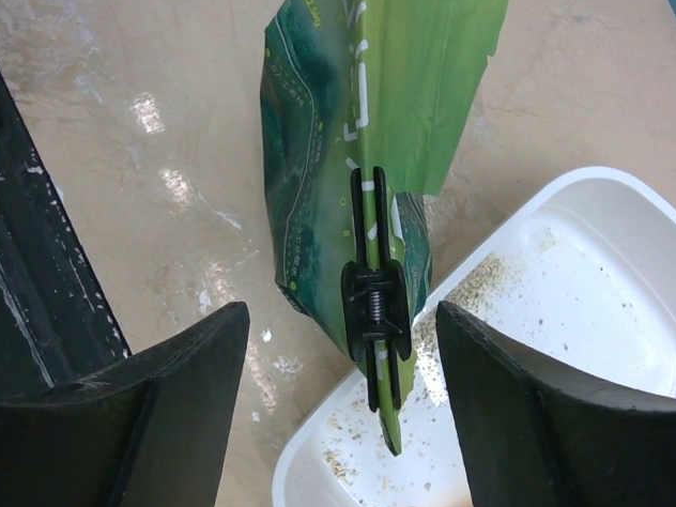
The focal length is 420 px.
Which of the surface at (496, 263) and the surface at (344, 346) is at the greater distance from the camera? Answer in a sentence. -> Measured from the camera, the farther of the surface at (496, 263) and the surface at (344, 346) is the surface at (496, 263).
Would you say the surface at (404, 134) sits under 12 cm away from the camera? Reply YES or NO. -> NO.
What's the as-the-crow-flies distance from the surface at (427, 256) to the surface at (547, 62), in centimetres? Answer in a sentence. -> The Euclidean distance from the surface at (427, 256) to the surface at (547, 62) measures 23.5 cm.
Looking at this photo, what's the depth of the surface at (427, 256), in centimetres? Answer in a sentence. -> The surface at (427, 256) has a depth from the camera of 26.1 cm.
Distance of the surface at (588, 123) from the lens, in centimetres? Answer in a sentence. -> The estimated depth of the surface at (588, 123) from the camera is 36.8 cm.
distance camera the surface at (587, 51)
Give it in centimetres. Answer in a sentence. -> The estimated depth of the surface at (587, 51) from the camera is 36.6 cm.
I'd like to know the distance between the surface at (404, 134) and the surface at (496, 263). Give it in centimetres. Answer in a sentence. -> The distance separating the surface at (404, 134) and the surface at (496, 263) is roughly 20.4 cm.
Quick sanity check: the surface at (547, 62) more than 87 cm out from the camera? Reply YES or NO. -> NO.
